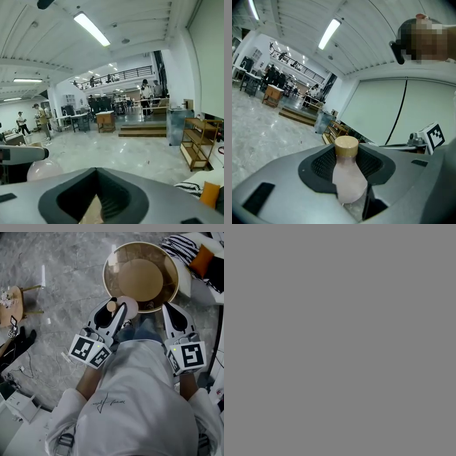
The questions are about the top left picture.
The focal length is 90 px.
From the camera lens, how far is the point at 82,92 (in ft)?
16.492

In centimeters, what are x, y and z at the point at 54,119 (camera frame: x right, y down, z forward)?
(-289.4, 35.0, 407.7)

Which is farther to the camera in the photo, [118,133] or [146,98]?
[146,98]

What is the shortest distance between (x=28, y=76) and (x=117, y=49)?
3.561 metres

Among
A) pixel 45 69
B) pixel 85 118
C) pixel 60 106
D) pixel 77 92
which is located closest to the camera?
pixel 45 69

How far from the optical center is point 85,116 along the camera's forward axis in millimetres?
3796

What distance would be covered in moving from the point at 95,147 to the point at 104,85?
371.4 centimetres

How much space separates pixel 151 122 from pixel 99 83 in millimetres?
3464

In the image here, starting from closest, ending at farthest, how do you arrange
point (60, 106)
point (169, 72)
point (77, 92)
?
point (169, 72) → point (60, 106) → point (77, 92)

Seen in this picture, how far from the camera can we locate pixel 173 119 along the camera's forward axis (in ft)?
5.762

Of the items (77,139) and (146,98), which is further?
(146,98)

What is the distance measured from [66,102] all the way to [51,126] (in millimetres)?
1504

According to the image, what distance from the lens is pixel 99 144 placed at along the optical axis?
2.338 meters

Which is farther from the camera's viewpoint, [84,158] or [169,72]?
[169,72]

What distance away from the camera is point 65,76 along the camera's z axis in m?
3.716

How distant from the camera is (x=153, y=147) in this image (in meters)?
1.869

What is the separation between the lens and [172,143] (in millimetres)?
1808

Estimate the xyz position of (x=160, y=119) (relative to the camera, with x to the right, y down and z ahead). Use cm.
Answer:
(172.1, 24.4, 309.0)

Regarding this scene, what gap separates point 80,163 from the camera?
1578mm

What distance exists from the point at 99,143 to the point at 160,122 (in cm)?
205.5

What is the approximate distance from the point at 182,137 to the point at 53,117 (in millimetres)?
5268

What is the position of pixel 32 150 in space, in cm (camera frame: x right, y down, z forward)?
(-13.8, 6.5, 11.4)

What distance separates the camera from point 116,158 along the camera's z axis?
5.490ft
